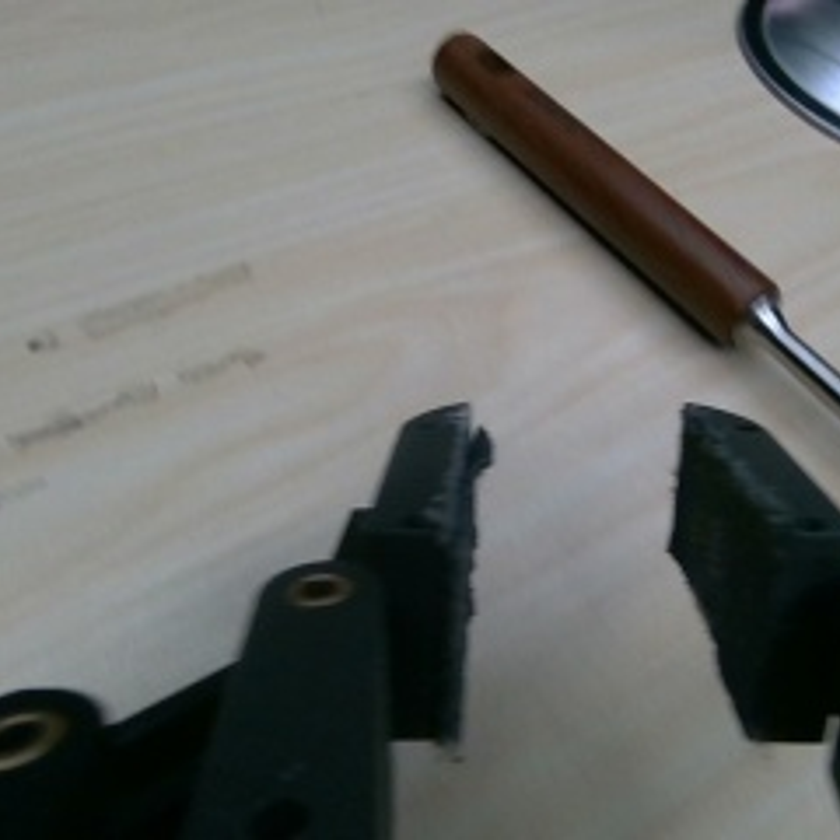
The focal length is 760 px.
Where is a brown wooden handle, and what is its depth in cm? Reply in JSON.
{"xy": [694, 267], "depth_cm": 17.6}
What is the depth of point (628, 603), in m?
0.141
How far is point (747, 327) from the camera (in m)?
0.174
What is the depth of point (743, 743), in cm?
12.9
